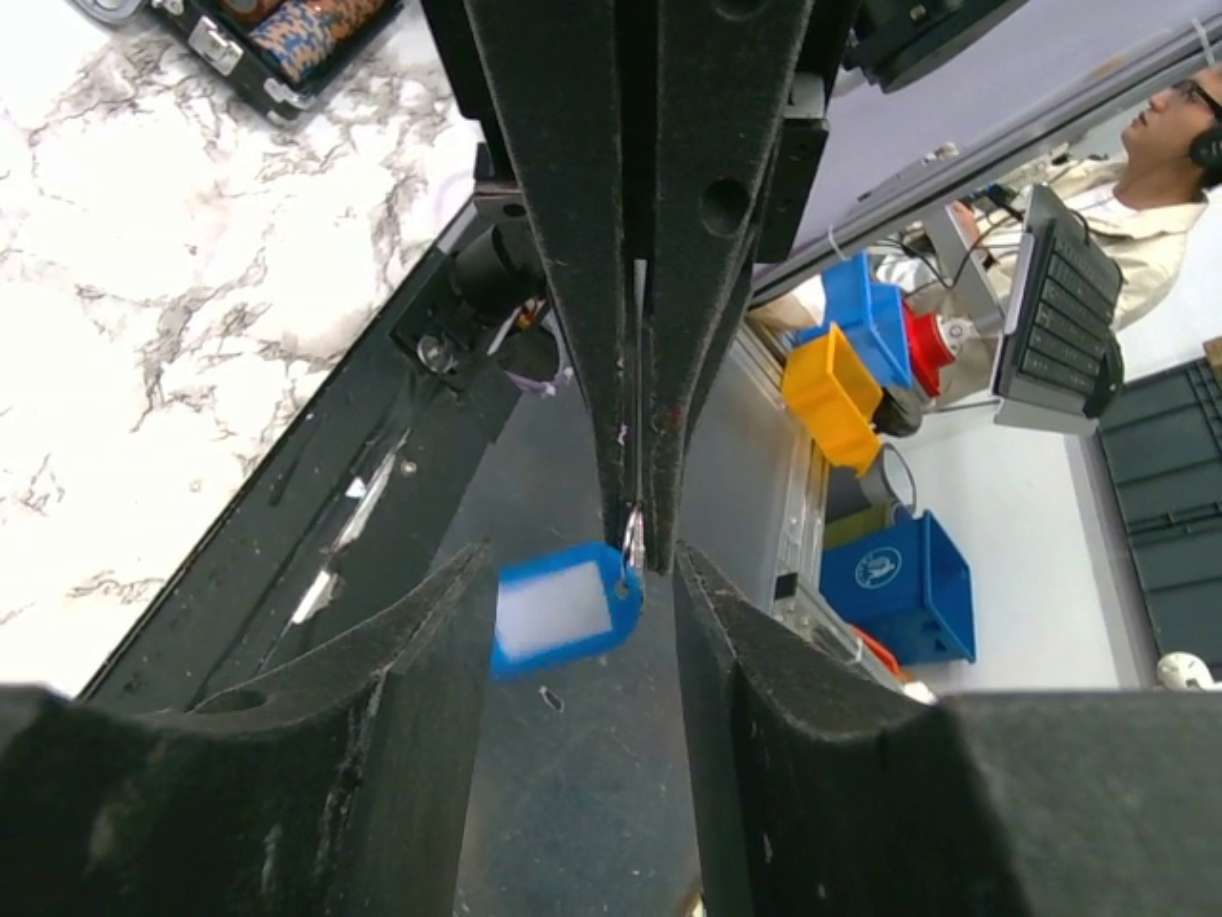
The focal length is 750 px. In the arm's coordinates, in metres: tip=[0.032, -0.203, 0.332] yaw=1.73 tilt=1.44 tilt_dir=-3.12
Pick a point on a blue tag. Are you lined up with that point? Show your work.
Blue tag: at (569, 602)
Spot straight below the gripper: (566, 568)
Gap right in the picture ≈ 0.001 m
Gap up in the picture ≈ -0.007 m
Picture right, in the arm's axes = (cos(yaw), sin(yaw)) = (cos(1.73), sin(1.73)) = (-0.159, 0.987)
Picture up, in the arm's axes = (-sin(yaw), cos(yaw)) = (-0.987, -0.159)
Move = gap right × picture right + gap up × picture up = 0.001 × (-0.159, 0.987) + (-0.007) × (-0.987, -0.159) = (0.007, 0.002) m
Goal = tip + move = (0.032, -0.203) + (0.007, 0.002) = (0.039, -0.201) m
Distance to move = √(0.007² + 0.002²) = 0.007 m
Lined up (within 0.02 m)? 0.007 < 0.02, so yes
